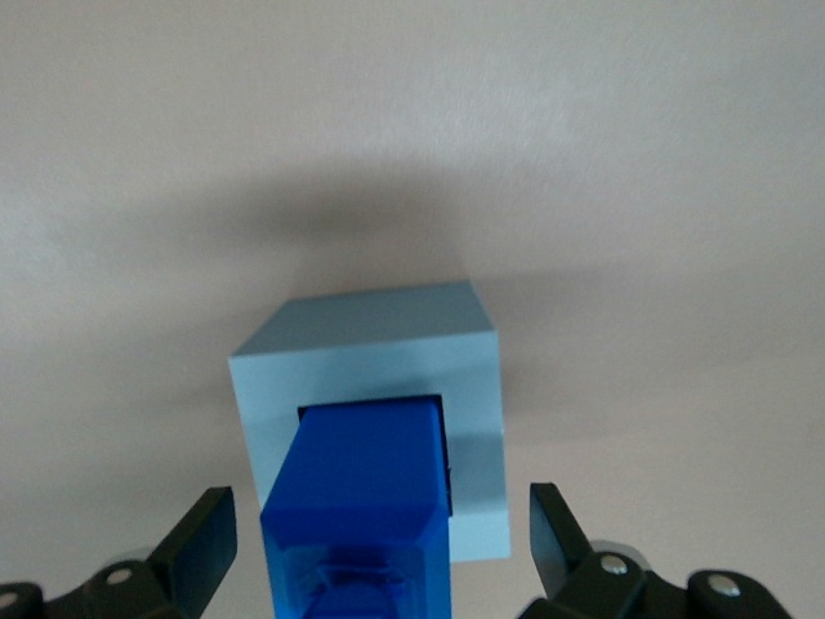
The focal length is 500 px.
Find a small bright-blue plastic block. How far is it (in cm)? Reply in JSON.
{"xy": [356, 512], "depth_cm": 11.9}
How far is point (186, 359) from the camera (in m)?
0.25
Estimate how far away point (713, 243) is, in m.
0.24
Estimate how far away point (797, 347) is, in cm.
25.1
